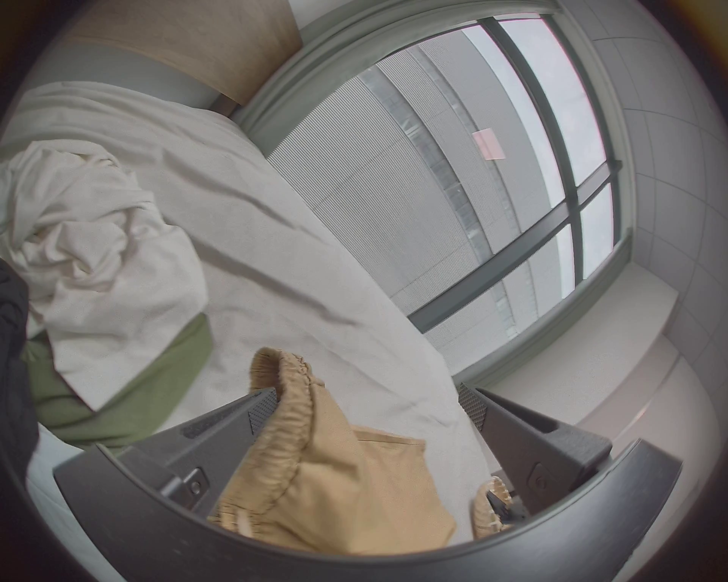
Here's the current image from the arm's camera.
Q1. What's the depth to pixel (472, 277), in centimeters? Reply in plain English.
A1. Measured from the camera, pixel (472, 277) is 126.6 centimeters away.

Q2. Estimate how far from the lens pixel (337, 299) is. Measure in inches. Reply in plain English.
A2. Pixel (337, 299) lies at roughly 19.3 inches from the camera.

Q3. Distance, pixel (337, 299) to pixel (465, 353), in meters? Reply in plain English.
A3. From pixel (337, 299) to pixel (465, 353) it is 1.473 meters.

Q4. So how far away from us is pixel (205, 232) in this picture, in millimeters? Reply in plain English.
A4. The estimated depth of pixel (205, 232) from the camera is 233 millimeters.

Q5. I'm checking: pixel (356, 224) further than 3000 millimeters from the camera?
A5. No.

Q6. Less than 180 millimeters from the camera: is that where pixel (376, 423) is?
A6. No.

